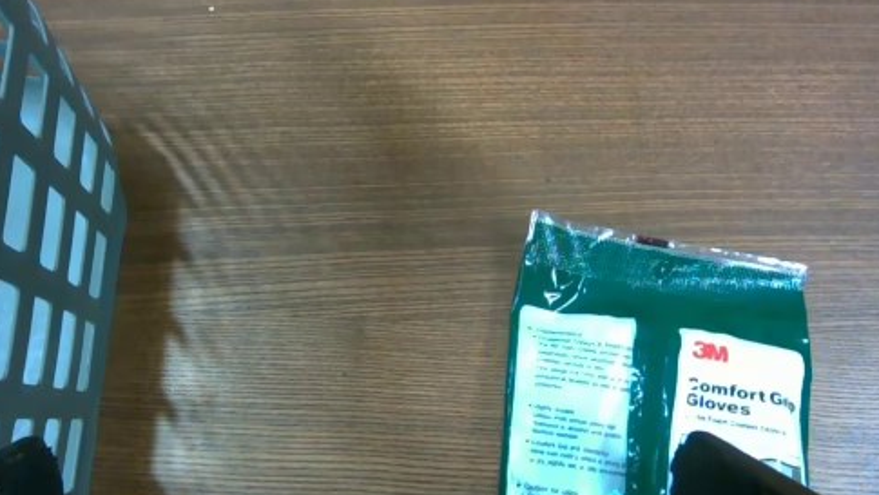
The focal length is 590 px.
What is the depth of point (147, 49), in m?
0.321
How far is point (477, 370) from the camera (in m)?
0.273
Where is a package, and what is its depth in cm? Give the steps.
Position in the image: (658, 350)
Edges: (507, 397), (807, 419)
Size in the image = √((807 - 507)² + (419 - 397)²) = 301 px
Real size ≈ 13.1 cm
Depth = focal length · real size / size in the image = 590 · 13.1 / 301 = 25.7 cm
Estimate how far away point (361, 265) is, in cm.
28.7
